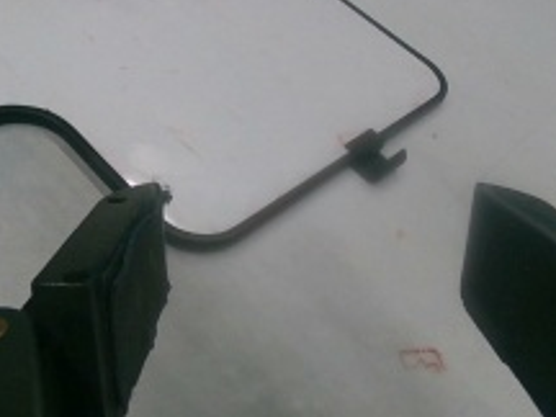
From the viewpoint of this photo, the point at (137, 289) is 8.6 centimetres away.
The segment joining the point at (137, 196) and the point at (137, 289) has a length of 1.9 centimetres.
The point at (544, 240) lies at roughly 8.3 centimetres from the camera.
